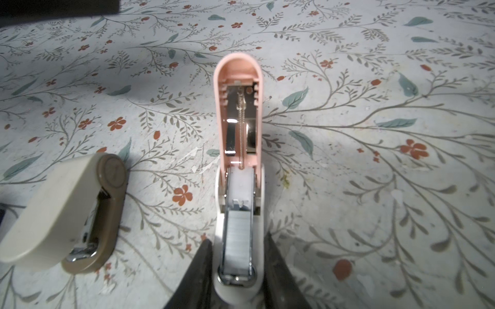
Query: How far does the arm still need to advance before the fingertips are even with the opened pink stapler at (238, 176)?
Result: I'd say 2.0cm.
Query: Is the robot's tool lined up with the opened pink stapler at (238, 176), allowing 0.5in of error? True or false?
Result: false
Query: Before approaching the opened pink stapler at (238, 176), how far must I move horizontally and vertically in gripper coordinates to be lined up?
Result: Move 0.1cm right and 3.1cm up.
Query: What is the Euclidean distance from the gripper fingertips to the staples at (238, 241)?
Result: Around 1.2cm, I'd say.
